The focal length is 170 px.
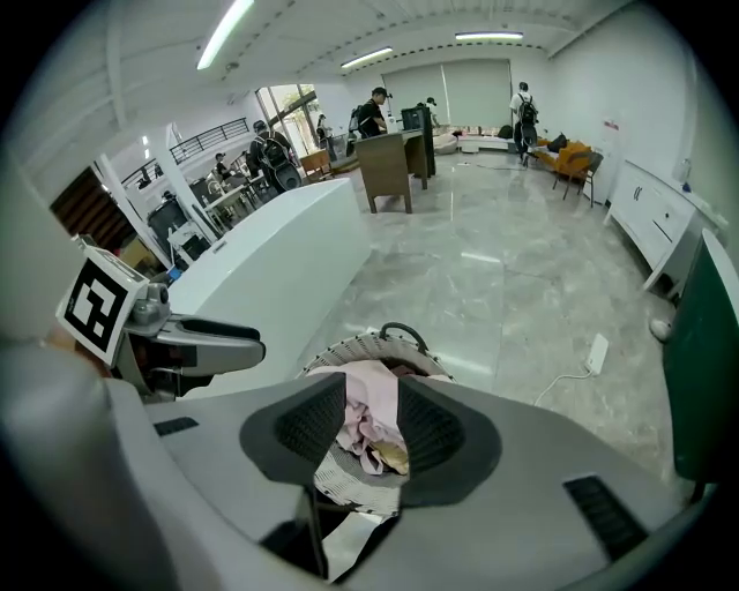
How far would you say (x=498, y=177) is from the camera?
81.14 inches

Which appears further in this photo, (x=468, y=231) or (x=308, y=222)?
(x=468, y=231)

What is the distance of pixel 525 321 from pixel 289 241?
120.2cm

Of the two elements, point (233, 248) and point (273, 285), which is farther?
point (233, 248)

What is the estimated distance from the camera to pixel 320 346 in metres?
0.892

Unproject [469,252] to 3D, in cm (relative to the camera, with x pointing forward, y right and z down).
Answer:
(111.7, 68.7, -26.1)

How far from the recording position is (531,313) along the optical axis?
72.7 cm

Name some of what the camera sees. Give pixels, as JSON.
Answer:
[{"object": "cloth", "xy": [367, 404]}]

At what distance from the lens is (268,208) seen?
113.5 centimetres

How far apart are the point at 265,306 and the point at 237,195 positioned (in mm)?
3132

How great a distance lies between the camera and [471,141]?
11.160 feet

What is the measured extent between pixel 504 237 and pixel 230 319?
1750mm

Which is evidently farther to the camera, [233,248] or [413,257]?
[413,257]

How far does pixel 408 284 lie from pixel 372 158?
1240mm

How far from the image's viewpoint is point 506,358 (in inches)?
24.98

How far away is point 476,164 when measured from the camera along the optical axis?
8.718 feet

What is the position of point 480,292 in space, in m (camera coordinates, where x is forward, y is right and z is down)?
(0.888, 0.616, 0.018)

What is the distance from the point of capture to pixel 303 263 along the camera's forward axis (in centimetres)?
80.1
